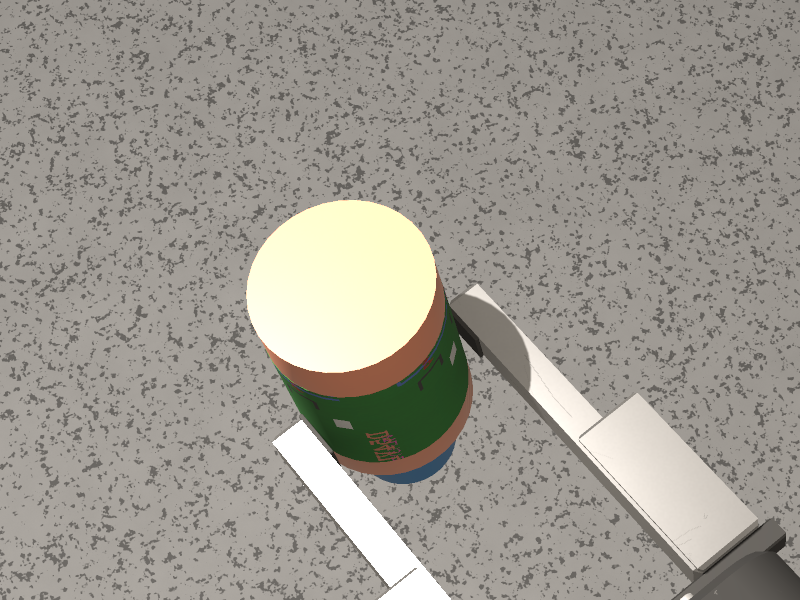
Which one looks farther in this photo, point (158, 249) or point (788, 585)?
point (158, 249)

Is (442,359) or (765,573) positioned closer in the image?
(765,573)

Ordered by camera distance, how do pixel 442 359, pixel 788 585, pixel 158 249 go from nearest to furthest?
pixel 788 585
pixel 442 359
pixel 158 249

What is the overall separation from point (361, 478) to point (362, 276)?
107.0 centimetres

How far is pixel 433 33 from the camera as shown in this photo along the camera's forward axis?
170.7 centimetres

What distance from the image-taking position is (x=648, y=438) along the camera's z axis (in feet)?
1.562

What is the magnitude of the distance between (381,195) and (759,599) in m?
1.208

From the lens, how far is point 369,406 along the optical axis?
470 millimetres

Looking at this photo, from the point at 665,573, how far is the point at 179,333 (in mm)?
449

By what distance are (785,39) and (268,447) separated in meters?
0.611

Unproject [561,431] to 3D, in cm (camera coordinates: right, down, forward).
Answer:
(4.2, 3.4, 48.6)

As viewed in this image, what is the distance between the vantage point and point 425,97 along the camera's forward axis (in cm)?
167.8

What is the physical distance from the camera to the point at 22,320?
5.178 ft

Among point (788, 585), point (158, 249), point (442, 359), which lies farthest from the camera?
point (158, 249)

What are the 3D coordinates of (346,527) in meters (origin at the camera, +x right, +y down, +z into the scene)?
(-0.014, 0.058, 0.480)

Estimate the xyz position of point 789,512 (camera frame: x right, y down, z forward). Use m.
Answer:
(0.316, 0.172, 1.513)

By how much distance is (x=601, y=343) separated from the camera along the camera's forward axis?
62.04 inches

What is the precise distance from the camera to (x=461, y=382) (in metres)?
0.500

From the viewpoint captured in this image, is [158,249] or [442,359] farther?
[158,249]

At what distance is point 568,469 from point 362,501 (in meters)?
1.058

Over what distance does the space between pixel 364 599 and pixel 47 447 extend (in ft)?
0.951

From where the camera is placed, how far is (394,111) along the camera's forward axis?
167.1 centimetres

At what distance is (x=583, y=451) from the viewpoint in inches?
18.84
